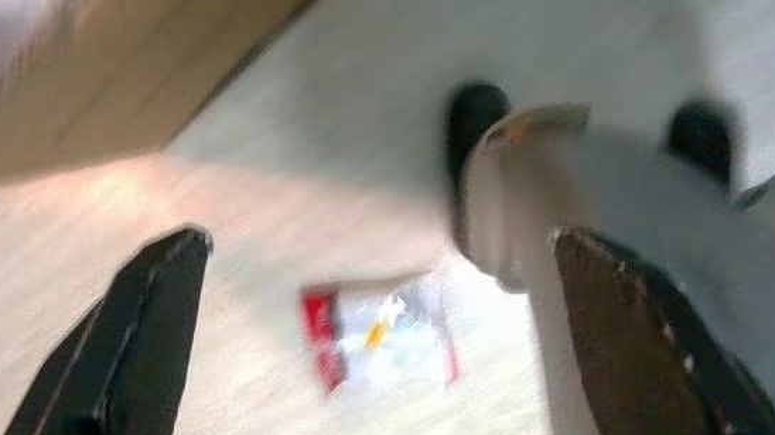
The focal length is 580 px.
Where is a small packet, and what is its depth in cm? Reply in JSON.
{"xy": [376, 334], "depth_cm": 63.0}
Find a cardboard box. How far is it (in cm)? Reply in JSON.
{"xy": [101, 85], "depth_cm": 36.0}
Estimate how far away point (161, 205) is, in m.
0.65
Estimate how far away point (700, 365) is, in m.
0.07
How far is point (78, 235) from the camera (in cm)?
67.3
